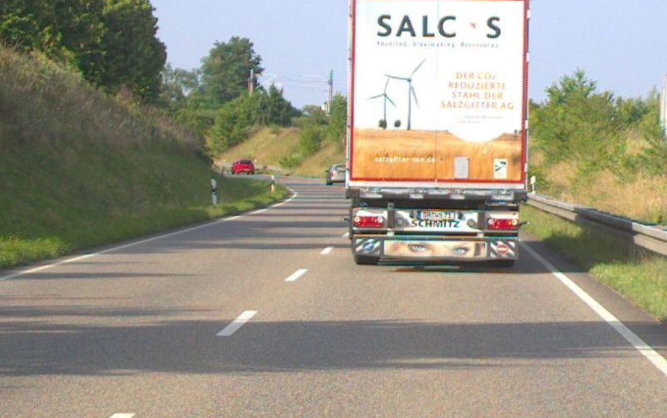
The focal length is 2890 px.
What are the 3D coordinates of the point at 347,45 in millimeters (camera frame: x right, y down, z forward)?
(192, -2235, 39679)

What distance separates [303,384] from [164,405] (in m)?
1.87

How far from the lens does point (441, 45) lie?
39.6 m

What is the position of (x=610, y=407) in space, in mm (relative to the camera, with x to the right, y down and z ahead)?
(1740, 1240, 18109)

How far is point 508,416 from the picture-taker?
1739 centimetres

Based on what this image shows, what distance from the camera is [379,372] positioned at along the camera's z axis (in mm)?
20768

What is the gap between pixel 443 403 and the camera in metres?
18.4

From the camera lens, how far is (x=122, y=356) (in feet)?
73.3

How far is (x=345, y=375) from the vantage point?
20553 mm

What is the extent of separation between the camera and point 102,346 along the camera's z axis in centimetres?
2335

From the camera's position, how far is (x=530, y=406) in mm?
18090

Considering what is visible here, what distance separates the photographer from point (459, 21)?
39.6 metres

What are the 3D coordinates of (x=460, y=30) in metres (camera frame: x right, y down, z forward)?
(1.74, -2.42, 39.54)
